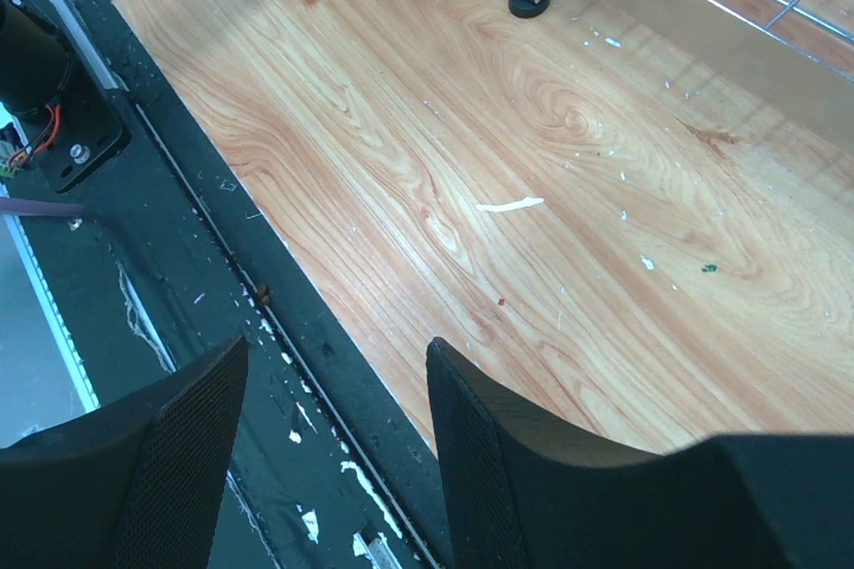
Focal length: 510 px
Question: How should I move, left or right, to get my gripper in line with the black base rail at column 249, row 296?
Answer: Hmm, left.

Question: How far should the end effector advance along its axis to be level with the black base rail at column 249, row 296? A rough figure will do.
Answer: The black base rail at column 249, row 296: 11 centimeters.

